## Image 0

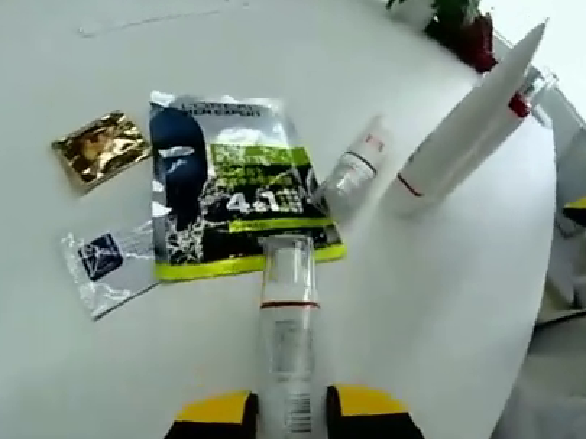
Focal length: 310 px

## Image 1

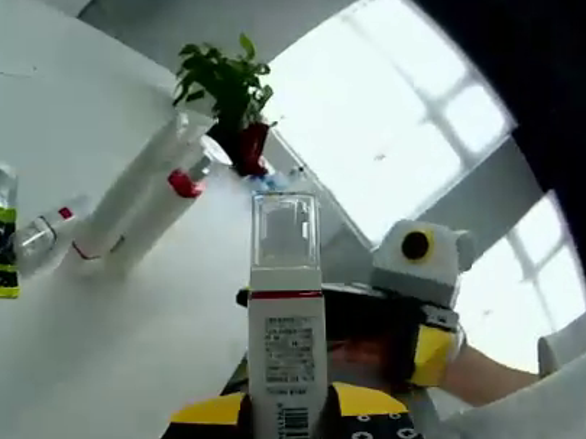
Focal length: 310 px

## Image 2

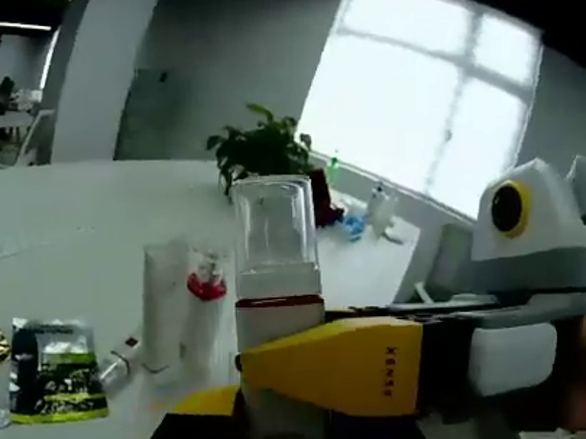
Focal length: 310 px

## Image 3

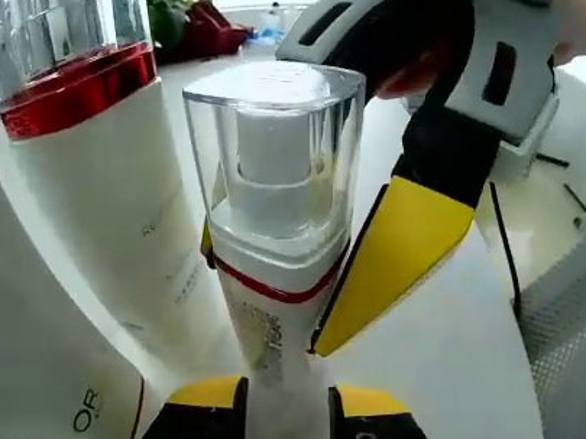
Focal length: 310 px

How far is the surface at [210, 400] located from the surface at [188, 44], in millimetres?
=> 875
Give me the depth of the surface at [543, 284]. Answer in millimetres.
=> 140
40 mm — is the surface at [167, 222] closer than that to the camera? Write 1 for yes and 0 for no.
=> 0
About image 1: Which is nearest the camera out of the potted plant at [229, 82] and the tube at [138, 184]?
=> tube
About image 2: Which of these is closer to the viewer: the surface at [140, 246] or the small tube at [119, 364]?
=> small tube at [119, 364]
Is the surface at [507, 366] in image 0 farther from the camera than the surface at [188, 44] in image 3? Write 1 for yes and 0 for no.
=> 0
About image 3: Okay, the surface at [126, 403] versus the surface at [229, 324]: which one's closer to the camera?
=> surface at [126, 403]
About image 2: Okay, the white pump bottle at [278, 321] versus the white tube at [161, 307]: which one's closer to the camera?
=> white pump bottle
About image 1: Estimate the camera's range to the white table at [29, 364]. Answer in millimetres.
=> 138
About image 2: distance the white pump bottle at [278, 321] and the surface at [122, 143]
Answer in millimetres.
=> 3966
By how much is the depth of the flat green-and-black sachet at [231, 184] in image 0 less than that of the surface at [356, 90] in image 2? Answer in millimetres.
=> 2194
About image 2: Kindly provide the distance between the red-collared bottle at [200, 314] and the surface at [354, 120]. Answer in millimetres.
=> 2414
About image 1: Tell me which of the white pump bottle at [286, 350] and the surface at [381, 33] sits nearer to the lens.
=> white pump bottle at [286, 350]
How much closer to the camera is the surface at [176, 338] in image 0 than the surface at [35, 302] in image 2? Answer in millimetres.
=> 176
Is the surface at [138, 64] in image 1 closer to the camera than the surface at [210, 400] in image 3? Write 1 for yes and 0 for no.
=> 0
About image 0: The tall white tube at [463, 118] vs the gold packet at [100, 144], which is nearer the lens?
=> tall white tube
